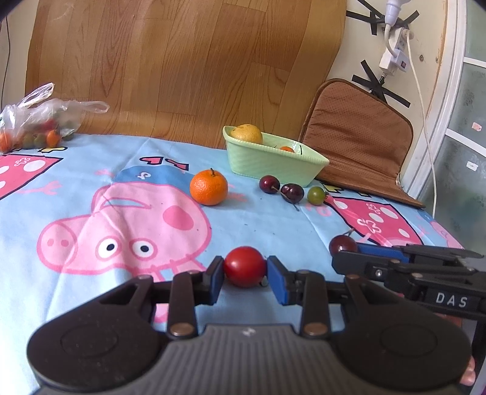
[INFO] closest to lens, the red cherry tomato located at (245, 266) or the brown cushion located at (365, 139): The red cherry tomato.
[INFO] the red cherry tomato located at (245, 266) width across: 2.9 cm.
